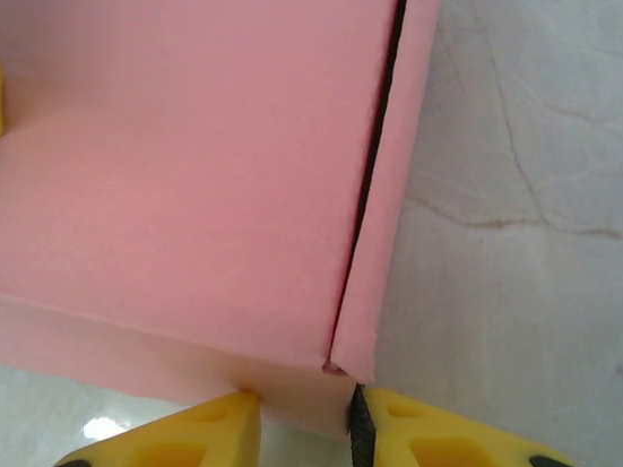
1. 3 centimetres — is the pale side wall at (293,385) closer than that to the camera?
A) Yes B) No
B) No
2. 8.1 centimetres — is pixel (449,327) closer than that to the camera?
A) Yes B) No
B) No
3. 4 centimetres — is pixel (169,452) closer than that to the camera?
A) Yes B) No
B) No
4. 20 centimetres — is pixel (512,273) closer than that to the camera?
A) Yes B) No
A) Yes
5. 8.8 centimetres — is pixel (388,448) closer than that to the camera?
A) Yes B) No
A) Yes
6. 14 centimetres — is pixel (196,369) closer than that to the camera?
A) Yes B) No
A) Yes
7. Pixel (521,403) vs pixel (331,385): is the first one nearer the camera?
A) Yes B) No
B) No
